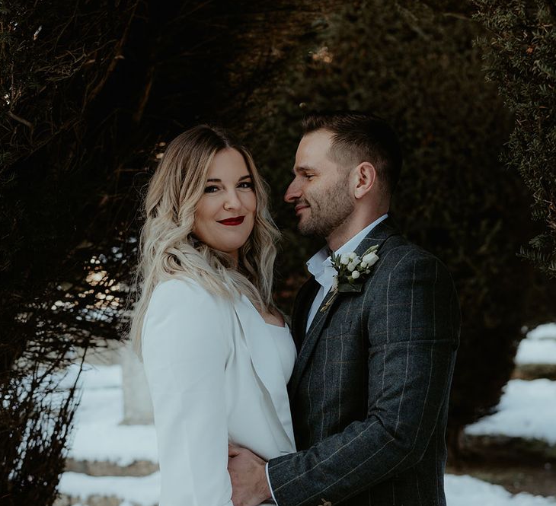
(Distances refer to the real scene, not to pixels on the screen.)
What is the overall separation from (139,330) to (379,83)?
599 centimetres

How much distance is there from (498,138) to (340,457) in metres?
5.95

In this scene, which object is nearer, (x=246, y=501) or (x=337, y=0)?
(x=246, y=501)

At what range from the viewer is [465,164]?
747cm

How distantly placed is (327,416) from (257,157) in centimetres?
207

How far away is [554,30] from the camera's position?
197 centimetres

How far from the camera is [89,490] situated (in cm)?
710

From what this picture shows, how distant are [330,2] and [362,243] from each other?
1590 mm

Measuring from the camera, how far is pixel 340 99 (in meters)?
8.07

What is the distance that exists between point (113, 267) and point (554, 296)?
8161 mm

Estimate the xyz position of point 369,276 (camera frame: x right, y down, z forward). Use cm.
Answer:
(32, 8, 255)

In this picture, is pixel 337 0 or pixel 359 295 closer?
pixel 359 295

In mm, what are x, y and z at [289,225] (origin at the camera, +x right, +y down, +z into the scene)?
(127, -296, 7859)

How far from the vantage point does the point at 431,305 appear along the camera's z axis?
2348mm

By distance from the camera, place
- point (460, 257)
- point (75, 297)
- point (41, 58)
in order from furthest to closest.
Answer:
point (460, 257), point (75, 297), point (41, 58)

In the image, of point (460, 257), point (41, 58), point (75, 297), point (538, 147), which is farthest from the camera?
point (460, 257)

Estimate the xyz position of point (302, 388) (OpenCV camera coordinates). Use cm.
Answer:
(9, 48, 256)

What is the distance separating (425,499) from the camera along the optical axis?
243 centimetres

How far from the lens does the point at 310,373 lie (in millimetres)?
2551

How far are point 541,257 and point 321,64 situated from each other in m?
6.36

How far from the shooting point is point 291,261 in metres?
7.78

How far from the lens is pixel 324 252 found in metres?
3.02

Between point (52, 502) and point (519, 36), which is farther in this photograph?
point (52, 502)
